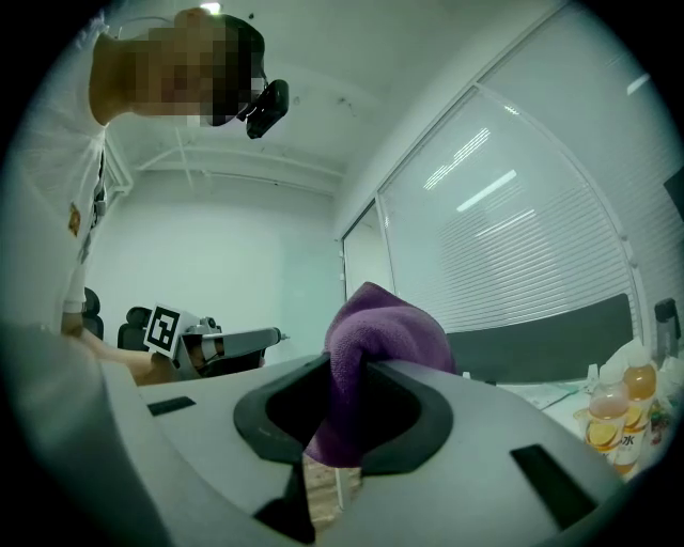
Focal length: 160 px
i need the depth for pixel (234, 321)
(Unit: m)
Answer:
1.603 m
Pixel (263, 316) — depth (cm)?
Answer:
171.3 cm
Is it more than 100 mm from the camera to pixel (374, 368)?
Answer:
no
